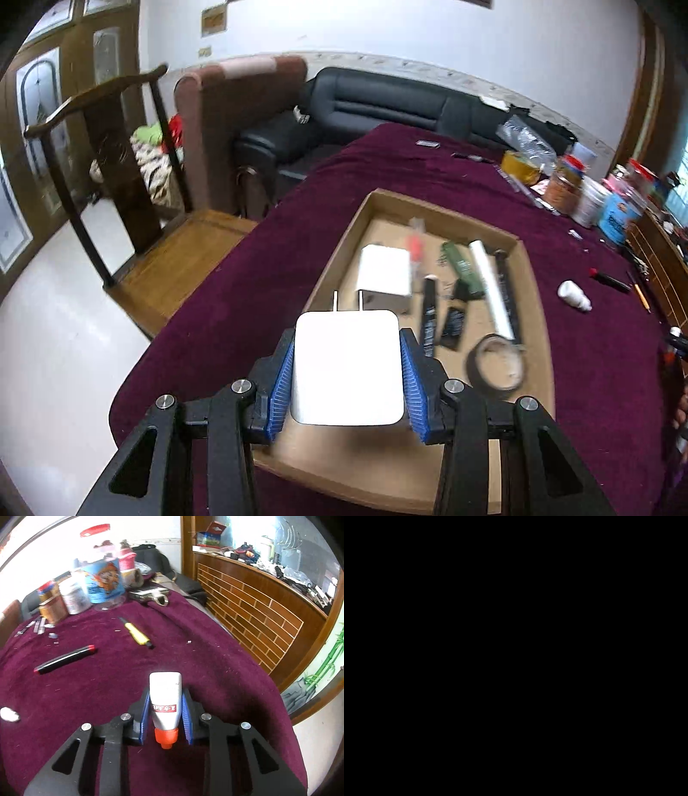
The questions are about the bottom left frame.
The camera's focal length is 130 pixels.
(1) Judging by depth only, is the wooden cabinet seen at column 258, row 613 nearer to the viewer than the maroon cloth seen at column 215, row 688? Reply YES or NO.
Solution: NO
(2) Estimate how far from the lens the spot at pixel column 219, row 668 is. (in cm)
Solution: 17.4
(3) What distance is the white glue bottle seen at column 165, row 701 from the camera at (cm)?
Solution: 10.1
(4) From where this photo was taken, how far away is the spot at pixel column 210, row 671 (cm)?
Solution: 17.6
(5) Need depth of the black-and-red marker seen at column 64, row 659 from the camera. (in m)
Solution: 0.191
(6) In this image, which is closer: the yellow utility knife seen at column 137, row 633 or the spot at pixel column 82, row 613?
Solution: yellow utility knife seen at column 137, row 633
